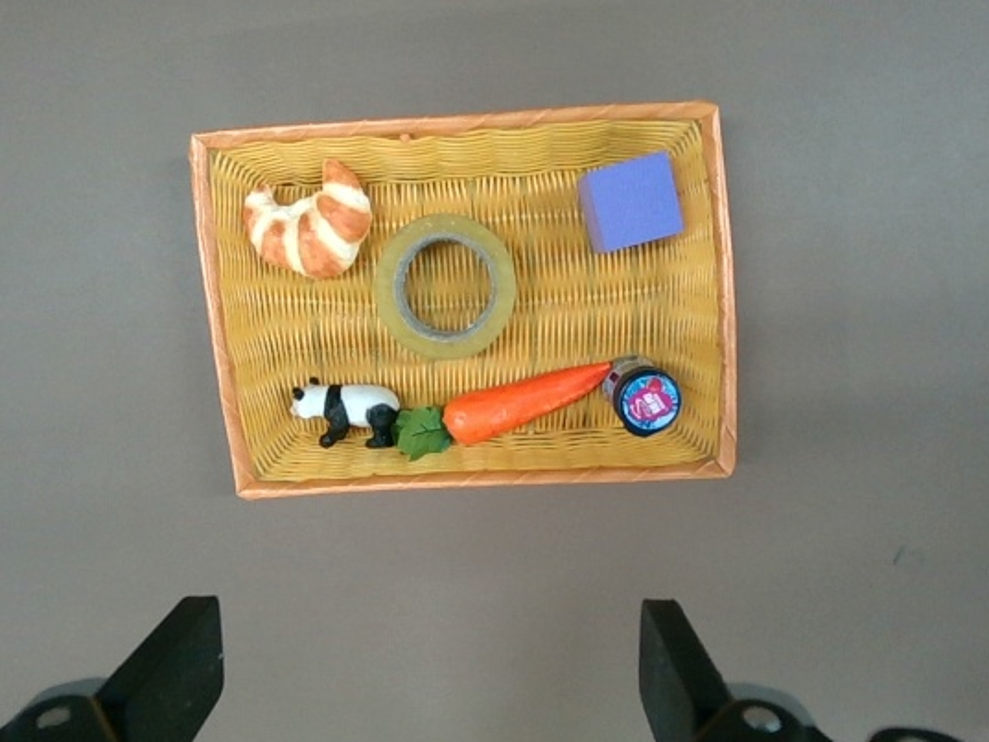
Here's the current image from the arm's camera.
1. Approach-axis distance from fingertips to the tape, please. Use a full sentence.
For the fingertips to be even with the tape, the arm must advance 40.6 centimetres.
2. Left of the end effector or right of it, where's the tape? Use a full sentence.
From the hand's current position, the tape is to the left.
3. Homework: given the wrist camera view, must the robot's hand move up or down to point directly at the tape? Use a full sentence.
In my own camera frame, to point at the tape I have to go up.
